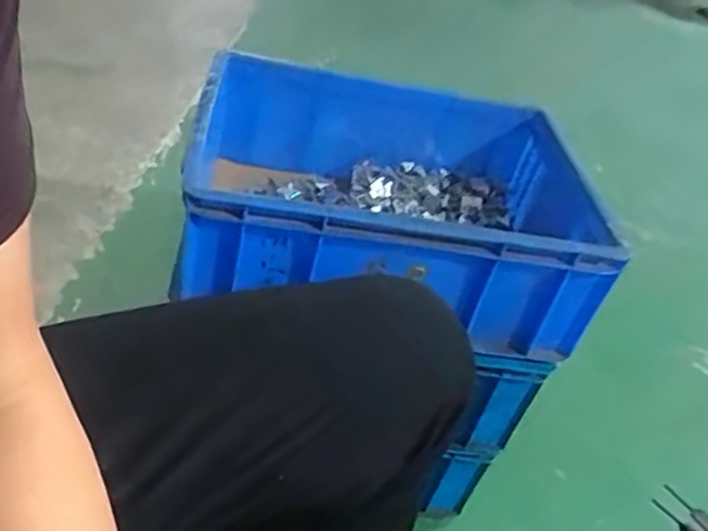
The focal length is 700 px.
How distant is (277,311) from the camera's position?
0.501m

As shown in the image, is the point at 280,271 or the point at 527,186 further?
the point at 527,186

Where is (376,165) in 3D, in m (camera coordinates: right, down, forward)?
(0.029, -0.129, 0.905)

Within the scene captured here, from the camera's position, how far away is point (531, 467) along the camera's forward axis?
3.656 feet

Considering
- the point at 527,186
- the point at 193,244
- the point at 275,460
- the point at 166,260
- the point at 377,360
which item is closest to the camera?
the point at 377,360

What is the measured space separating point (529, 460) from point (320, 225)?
2.236 feet

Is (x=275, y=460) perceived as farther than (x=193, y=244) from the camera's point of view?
No

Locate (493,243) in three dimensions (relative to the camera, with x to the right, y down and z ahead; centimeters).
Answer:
(12.2, -1.9, 61.9)

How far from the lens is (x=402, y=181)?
89.9 cm

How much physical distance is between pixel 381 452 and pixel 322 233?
213mm

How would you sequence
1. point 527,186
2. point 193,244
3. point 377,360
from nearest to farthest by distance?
point 377,360, point 193,244, point 527,186

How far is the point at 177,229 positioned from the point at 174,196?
0.259ft

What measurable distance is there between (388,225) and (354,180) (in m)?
0.291

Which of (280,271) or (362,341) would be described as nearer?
(362,341)

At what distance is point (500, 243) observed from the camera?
0.622 metres

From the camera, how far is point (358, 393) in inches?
18.69

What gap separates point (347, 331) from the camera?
1.527ft

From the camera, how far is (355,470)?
19.30 inches

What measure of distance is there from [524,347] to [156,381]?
1.188 ft

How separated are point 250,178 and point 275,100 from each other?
110mm

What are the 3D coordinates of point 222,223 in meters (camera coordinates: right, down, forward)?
(-0.114, -0.036, 0.604)

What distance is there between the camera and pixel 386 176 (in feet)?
2.935

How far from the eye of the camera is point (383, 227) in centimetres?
61.1
